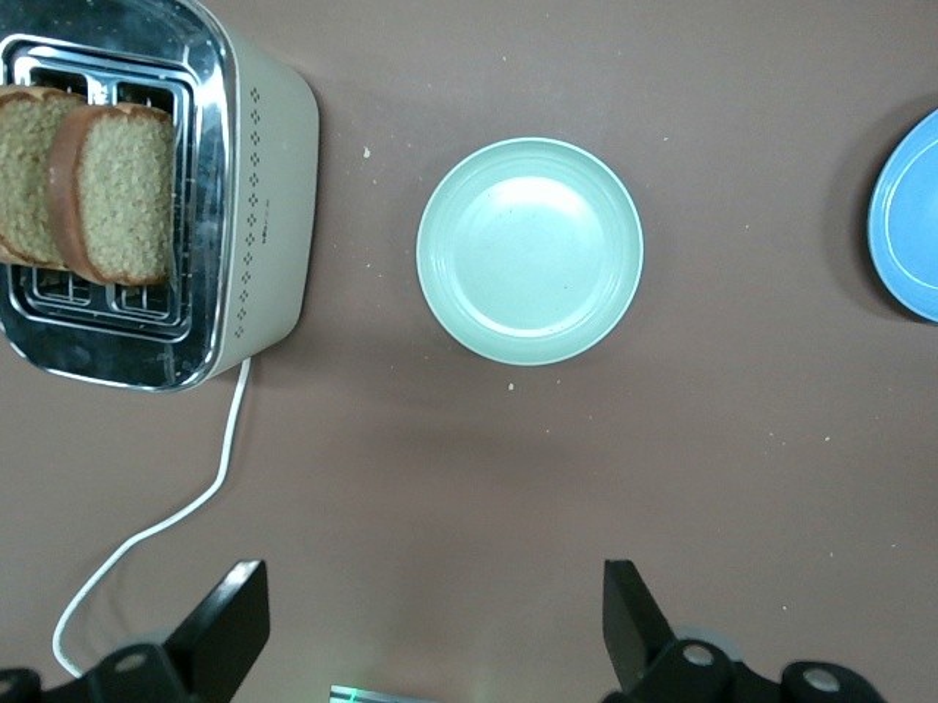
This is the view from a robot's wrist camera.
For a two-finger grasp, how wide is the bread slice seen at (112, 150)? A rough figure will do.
I'd put it at 7 cm.

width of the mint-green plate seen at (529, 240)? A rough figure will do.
Best guess: 20 cm.

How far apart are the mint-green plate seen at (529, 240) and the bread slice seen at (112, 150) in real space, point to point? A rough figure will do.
32 cm or so.

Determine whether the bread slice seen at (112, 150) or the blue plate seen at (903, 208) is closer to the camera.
Going with the bread slice.

